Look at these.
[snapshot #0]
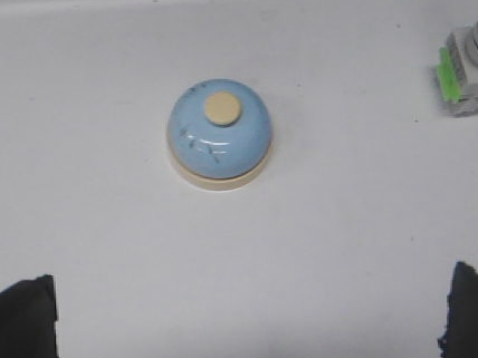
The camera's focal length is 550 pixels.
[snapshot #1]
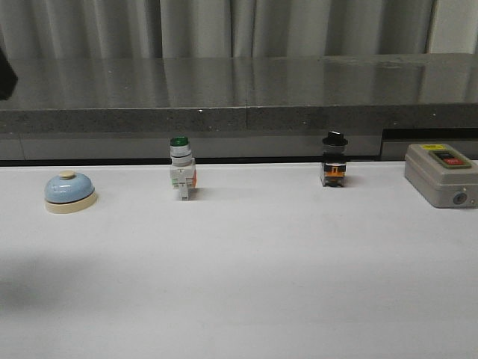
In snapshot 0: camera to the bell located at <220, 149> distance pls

Somewhere near 0.296 meters.

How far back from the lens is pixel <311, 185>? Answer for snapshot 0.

0.325 meters from the camera.

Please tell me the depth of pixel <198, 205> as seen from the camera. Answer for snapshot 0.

Somewhere near 0.319 meters.

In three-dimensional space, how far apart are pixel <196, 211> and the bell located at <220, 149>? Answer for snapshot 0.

approx 0.044 meters

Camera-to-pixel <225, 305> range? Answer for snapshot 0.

Approximately 0.299 meters.

